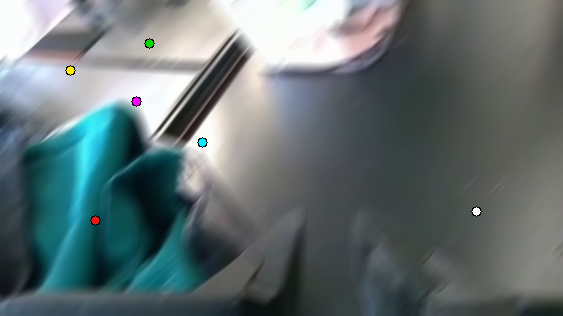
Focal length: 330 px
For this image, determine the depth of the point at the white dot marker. 195 mm
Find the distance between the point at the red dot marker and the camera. 141 mm
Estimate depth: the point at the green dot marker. 2851 mm
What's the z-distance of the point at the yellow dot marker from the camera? 3241 mm
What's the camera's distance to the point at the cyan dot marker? 349 mm
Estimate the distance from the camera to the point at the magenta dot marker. 2373 mm
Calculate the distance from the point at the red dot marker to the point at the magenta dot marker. 2450 mm
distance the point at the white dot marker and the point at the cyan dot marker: 257 mm
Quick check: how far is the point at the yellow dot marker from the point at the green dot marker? 972 mm
